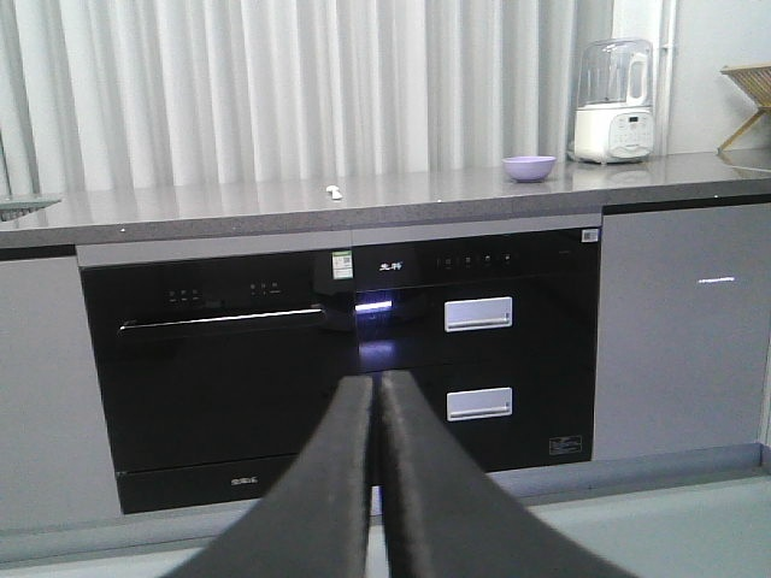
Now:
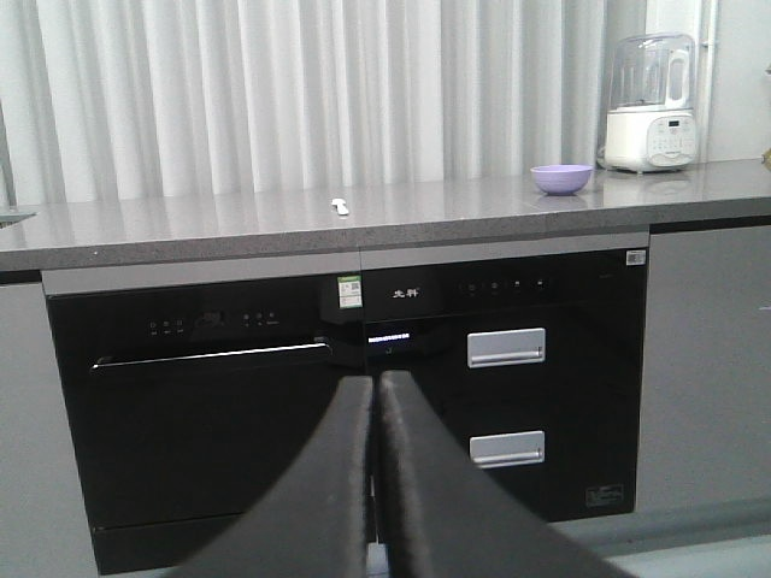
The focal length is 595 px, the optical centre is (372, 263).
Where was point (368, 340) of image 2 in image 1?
[355, 307]
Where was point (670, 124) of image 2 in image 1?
[630, 120]
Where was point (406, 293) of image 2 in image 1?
[391, 266]
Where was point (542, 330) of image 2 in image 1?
[509, 299]
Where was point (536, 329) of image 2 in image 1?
[504, 298]
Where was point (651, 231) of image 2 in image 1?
[603, 212]
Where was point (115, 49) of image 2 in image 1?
[130, 53]
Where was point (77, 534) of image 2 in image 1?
[104, 476]
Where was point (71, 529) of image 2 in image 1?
[98, 472]
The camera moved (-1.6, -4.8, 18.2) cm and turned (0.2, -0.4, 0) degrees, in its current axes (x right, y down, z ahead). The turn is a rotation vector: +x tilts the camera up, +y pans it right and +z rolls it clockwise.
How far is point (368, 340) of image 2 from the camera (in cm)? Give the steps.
In image 1: (355, 307)
Lens distortion: small
With the camera's turn undone = (355, 307) rotated by (-0.2, 0.4, 0) degrees = (359, 309)
Parallax in y = 309 - 340 = -31 px
Pixels from centre = 309 - 263 = 46 px
Depth = (focal length × move down - pixels from centre × move ahead) / parallax = (595 × (-4.8) - 46 × 18.2) / (-31) = (-2856 - 837.2) / (-31) = -3693.2 / (-31) = 119.1 cm
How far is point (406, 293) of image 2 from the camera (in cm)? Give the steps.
In image 1: (391, 266)
Lens distortion: small
With the camera's turn undone = (391, 266) rotated by (-0.2, 0.4, 0) degrees = (395, 268)
Parallax in y = 268 - 293 = -25 px
Pixels from centre = 268 - 263 = 5 px
Depth = (focal length × move down - pixels from centre × move ahead) / parallax = (595 × (-4.8) - 5 × 18.2) / (-25) = (-2856 - 91) / (-25) = -2947 / (-25) = 117.9 cm
